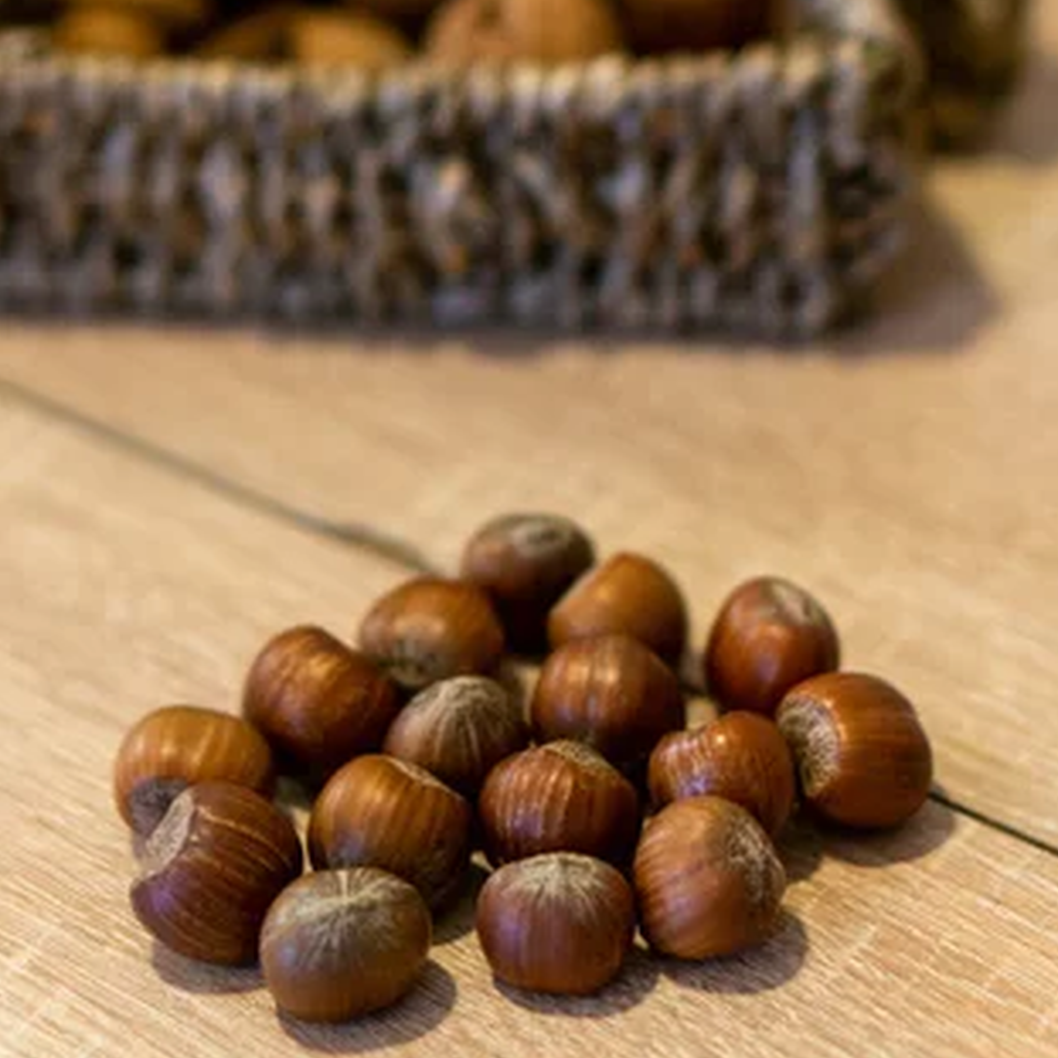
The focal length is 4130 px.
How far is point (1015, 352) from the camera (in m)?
0.638
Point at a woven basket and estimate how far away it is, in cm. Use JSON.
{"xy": [423, 141], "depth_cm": 62.4}
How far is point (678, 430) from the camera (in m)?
0.626
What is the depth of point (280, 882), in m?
0.540
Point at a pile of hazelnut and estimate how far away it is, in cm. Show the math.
Location: (511, 780)
Edges: (144, 848), (906, 705)
Span in pixels = sqrt((906 - 144)^2 + (848 - 705)^2) = 775 px
True span: about 10.3 cm
Depth = focal length * true span / span in pixels = 4130 * 10.3 / 775 = 54.9 cm
